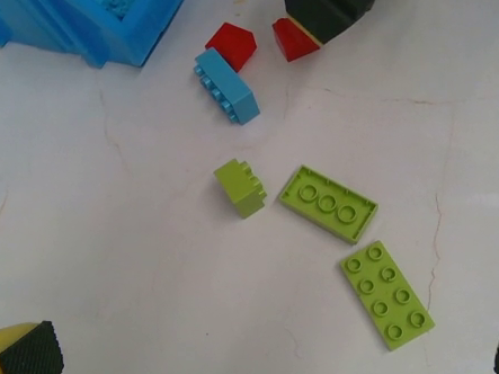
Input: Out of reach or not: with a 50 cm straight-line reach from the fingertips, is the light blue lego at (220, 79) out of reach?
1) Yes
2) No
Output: 2
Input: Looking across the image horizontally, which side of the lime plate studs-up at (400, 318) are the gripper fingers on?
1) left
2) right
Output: 1
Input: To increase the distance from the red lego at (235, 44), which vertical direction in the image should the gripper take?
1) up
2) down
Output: 2
